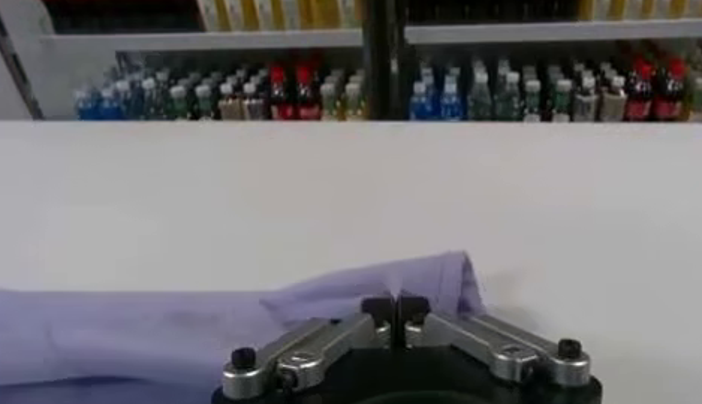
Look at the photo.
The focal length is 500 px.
closest to cam between the shirt seen at (133, 340) and the point at (580, 163)?
The shirt seen at (133, 340).
Is distance camera to the point at (687, 35) smaller than 300 cm?
Yes.
Farther one, the point at (547, 2) or the point at (41, 12)?
The point at (41, 12).
The point at (379, 103) — depth?
Around 130.6 cm.
Which one is deeper in the image, the point at (238, 228) or the point at (153, 364)?
The point at (238, 228).
Give the 3D distance separating the shirt seen at (133, 340) and the point at (379, 103).
Around 108.5 cm.
